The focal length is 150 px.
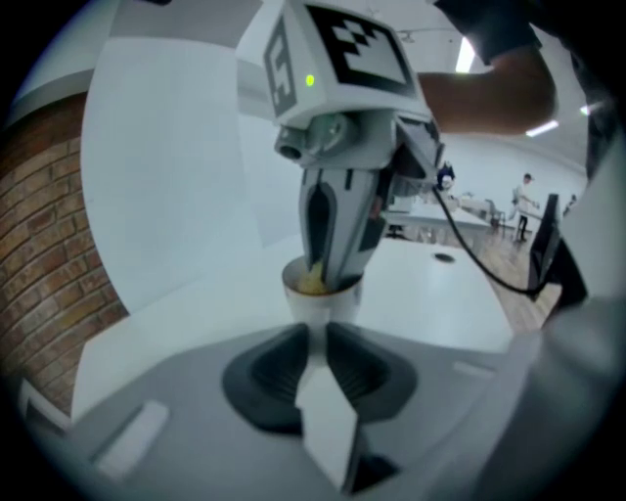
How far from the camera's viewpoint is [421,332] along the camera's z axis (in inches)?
5.37

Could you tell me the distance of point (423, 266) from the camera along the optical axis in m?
0.26

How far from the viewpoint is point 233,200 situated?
0.36m

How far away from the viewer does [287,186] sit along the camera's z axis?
0.74m

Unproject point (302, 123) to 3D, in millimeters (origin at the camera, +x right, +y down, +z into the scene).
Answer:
(-10, -107, 103)

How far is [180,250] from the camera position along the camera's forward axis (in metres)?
0.28

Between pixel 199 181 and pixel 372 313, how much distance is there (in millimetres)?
446

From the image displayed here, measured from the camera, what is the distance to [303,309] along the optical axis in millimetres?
103

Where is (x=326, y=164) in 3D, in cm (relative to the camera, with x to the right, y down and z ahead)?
(1.0, -6.9, 11.0)

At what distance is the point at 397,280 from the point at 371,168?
0.711ft

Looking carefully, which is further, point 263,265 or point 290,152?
point 263,265

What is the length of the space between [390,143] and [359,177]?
1.19 inches

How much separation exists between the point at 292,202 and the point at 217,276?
58.5 cm

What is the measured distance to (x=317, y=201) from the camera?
0.13 m

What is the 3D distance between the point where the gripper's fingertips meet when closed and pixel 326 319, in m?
0.009

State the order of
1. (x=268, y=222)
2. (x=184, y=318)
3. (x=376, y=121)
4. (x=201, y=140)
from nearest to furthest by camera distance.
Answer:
(x=376, y=121) < (x=184, y=318) < (x=201, y=140) < (x=268, y=222)

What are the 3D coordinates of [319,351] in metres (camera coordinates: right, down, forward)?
(0.003, 0.066, 0.084)

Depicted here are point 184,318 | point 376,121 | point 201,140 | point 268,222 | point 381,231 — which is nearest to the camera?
point 376,121

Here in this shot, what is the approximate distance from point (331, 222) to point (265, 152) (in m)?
0.69

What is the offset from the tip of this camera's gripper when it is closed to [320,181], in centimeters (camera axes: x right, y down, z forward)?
(-0.3, -11.3, 1.1)

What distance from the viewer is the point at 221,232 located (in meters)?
0.35

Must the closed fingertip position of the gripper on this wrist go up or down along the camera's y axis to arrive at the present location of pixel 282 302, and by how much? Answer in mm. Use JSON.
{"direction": "down", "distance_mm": 34}

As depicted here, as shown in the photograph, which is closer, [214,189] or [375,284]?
[375,284]

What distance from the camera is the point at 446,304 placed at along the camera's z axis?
0.16 m

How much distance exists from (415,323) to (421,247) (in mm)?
275

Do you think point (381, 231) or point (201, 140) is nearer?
point (381, 231)

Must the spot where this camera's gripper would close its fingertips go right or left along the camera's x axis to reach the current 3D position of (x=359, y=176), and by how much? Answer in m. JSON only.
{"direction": "right", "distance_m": 0.023}
